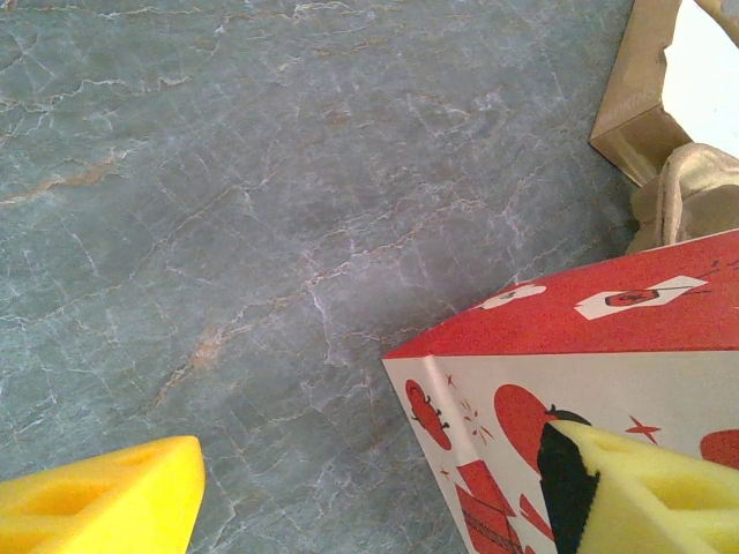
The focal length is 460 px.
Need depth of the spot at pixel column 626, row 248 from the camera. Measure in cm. 34.5 cm
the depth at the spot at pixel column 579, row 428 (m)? 0.086 m
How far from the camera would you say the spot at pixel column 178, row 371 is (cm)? 21.2 cm
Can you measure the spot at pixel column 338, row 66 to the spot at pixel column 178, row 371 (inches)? 7.8 in
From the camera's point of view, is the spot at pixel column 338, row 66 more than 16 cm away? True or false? true
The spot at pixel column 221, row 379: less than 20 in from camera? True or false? true
